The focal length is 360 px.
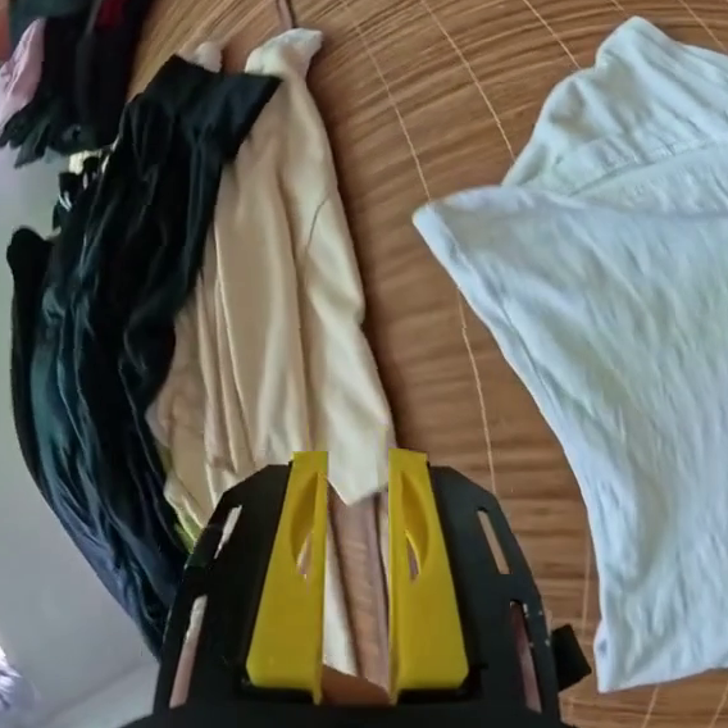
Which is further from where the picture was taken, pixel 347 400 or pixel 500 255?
pixel 347 400

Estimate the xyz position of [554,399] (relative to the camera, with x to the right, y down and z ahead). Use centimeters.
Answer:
(11.2, 1.6, 19.8)

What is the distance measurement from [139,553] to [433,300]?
53.0cm

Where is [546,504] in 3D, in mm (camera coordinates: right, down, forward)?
(125, 88, 213)

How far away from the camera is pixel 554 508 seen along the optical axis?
209 mm

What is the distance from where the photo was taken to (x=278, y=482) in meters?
0.10

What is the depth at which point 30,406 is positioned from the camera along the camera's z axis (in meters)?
0.51

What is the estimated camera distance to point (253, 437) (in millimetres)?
330

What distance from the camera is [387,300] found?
0.907 feet

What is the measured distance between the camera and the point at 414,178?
10.17 inches

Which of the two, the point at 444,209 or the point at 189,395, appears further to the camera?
the point at 189,395

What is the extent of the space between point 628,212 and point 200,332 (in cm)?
34.1

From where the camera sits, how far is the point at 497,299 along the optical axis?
0.20 m

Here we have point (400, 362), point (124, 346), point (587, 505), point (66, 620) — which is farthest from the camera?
point (66, 620)

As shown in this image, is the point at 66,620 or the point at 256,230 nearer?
the point at 256,230

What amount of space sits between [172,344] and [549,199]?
1.126 feet

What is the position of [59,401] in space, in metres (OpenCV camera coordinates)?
(-0.477, 0.027, 0.451)

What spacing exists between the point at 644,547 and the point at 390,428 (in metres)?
0.20

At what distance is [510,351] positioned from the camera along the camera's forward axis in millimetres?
203

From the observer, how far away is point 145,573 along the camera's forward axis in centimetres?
45.4

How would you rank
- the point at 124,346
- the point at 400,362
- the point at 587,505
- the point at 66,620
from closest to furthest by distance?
the point at 587,505 < the point at 400,362 < the point at 124,346 < the point at 66,620

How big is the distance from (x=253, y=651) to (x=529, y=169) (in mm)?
261
